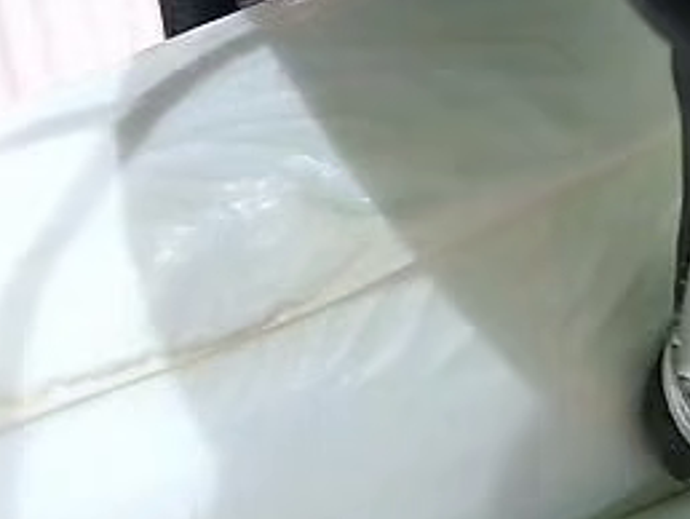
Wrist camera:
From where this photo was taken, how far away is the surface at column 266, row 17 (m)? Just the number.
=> 0.111
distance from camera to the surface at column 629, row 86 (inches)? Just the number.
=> 3.5
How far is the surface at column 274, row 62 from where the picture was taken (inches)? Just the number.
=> 4.2
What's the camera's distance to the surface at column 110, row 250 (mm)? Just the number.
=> 102
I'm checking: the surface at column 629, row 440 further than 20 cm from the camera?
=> no
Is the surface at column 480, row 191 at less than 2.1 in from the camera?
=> no
